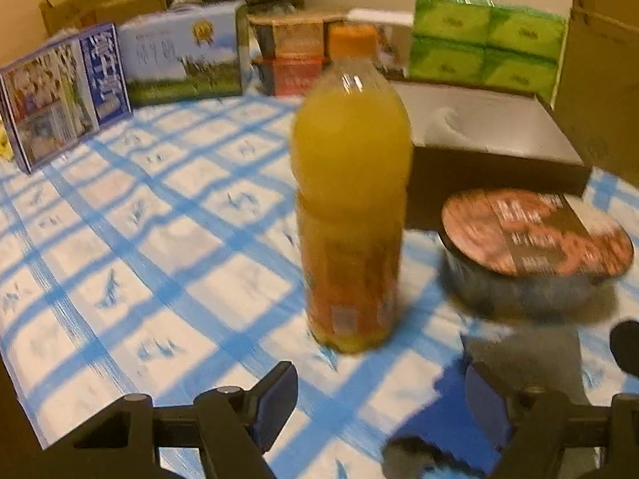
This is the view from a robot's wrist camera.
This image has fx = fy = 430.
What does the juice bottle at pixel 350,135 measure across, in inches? Roughly 3.1 in.
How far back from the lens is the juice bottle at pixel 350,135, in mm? 270 mm, roughly.
